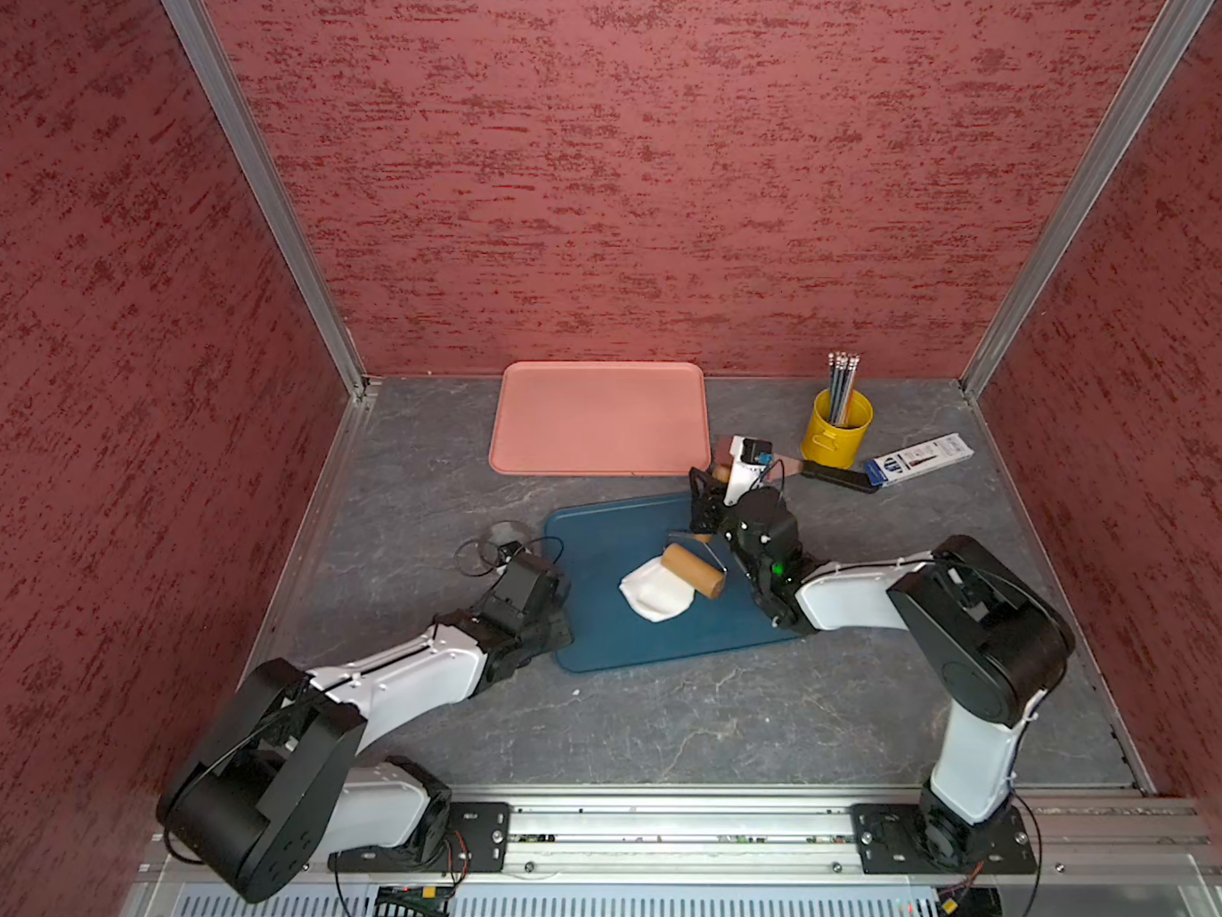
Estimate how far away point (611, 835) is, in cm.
77.0
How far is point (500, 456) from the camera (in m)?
1.108
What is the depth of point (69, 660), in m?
0.641
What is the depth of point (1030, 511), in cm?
110.4
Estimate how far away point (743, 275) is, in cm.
109.0
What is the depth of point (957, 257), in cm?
106.5
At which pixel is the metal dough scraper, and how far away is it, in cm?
(861, 478), 107.9 cm
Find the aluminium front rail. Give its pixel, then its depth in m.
(1102, 839), 0.768 m
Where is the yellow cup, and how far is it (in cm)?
(827, 445), 104.2 cm
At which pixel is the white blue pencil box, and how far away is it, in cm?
(896, 466), 109.6 cm
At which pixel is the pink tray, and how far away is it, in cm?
(549, 417), 117.9 cm
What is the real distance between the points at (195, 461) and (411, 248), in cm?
45.4
